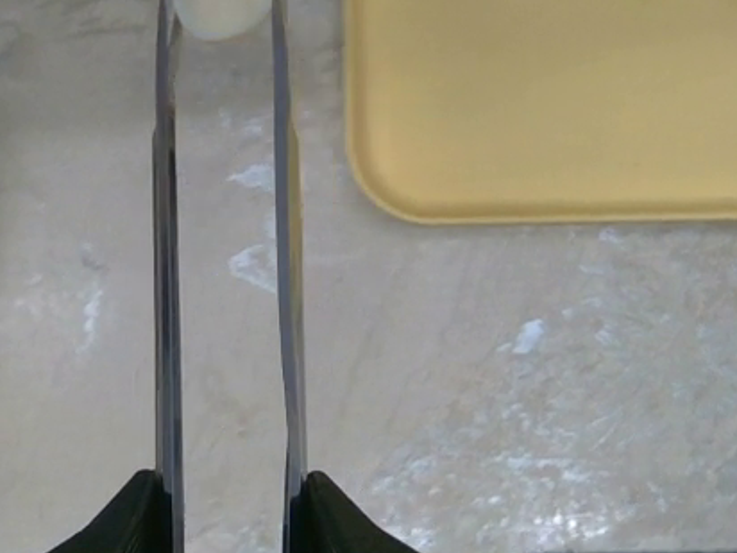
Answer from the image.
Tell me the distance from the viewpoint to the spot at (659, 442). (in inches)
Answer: 13.3
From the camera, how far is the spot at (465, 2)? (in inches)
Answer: 13.0
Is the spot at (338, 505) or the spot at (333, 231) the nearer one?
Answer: spot at (338, 505)
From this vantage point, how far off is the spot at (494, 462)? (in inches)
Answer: 13.3
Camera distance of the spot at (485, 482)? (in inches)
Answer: 13.3
